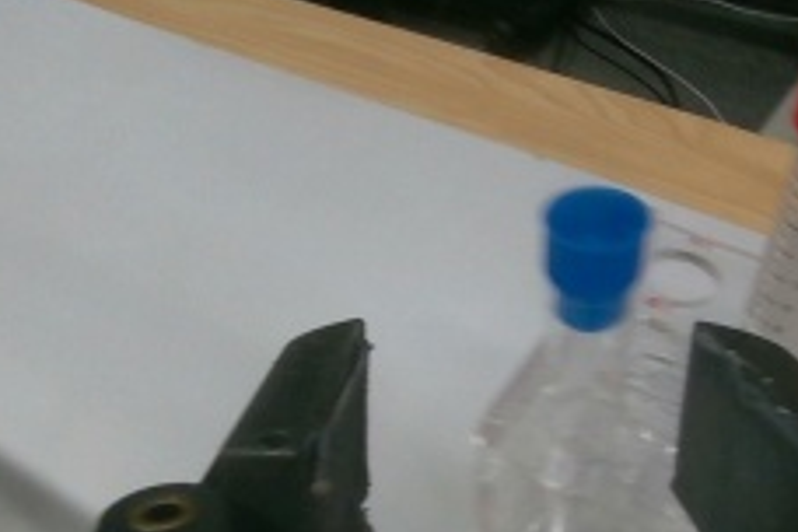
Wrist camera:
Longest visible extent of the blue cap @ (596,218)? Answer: Around 2 cm long.
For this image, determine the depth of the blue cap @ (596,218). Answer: Roughly 12 cm from the viewpoint.
